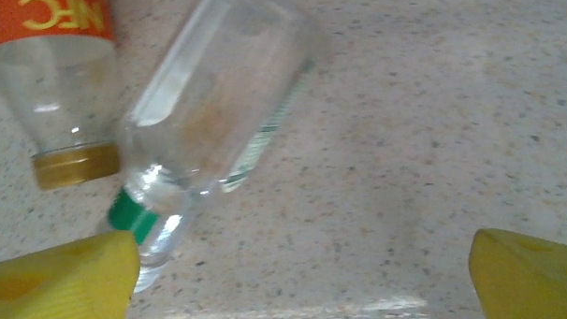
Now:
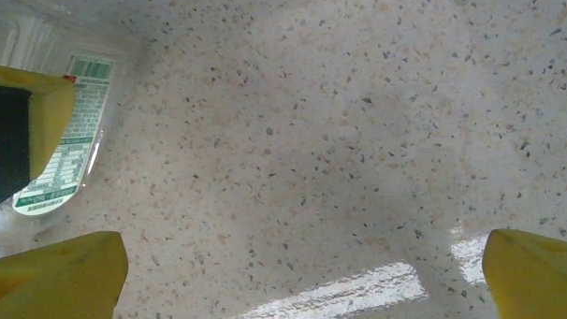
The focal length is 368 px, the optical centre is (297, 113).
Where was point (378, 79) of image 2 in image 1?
[549, 121]
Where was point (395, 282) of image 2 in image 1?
hidden
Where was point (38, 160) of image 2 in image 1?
moved
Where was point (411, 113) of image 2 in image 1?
out of view
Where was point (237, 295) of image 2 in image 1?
[365, 288]
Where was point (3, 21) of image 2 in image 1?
moved
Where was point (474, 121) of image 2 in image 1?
out of view
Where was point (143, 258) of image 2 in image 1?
[277, 234]
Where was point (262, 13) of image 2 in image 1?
[453, 36]
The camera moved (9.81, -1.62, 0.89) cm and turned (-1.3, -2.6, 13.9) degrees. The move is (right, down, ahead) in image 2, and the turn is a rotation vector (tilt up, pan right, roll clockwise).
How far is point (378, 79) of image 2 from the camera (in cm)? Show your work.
In image 1: (549, 121)
Lens distortion: small
Without the rotation = (549, 121) rotated by (1.3, 2.6, -13.9) degrees = (568, 48)
Shift in x = 568 − 378 = 190 px
Pixels from centre = 568 − 297 = 271 px
Depth = (focal length × move right − pixels from centre × move ahead) / shift = (368 × 9.81 − 271 × 0.89) / 190 = (3610.08 − 241.19) / 190 = 3368.89 / 190 = 17.7 cm
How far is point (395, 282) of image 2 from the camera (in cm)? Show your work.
In image 1: hidden, so can't triangulate
Estimated depth ≈ 17.2 cm
